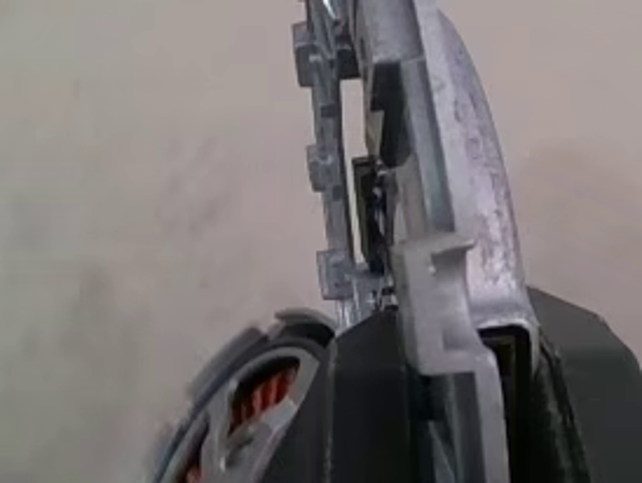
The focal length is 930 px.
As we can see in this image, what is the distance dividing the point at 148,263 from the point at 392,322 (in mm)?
222

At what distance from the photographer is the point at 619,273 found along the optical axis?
0.205m

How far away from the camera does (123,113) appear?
1.227 feet

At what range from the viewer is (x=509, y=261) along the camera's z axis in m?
0.077

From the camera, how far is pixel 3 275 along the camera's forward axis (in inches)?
13.41

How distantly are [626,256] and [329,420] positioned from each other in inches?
5.99

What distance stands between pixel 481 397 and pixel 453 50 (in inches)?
1.54

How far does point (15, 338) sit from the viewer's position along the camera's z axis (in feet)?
1.017

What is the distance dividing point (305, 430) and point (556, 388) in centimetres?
2.0

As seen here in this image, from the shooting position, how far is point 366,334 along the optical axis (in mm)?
82

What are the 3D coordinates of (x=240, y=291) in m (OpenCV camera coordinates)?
(-0.023, 0.014, 0.266)

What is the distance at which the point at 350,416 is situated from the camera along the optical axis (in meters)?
0.071

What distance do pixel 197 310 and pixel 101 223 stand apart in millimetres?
74

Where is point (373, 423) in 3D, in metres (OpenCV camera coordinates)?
(0.004, 0.014, 0.070)

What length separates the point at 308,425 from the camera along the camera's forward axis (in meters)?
0.073

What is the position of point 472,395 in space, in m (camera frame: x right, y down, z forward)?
(0.011, 0.011, 0.068)

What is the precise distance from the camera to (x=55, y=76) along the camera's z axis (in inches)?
17.13

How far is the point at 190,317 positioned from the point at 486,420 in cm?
20.9
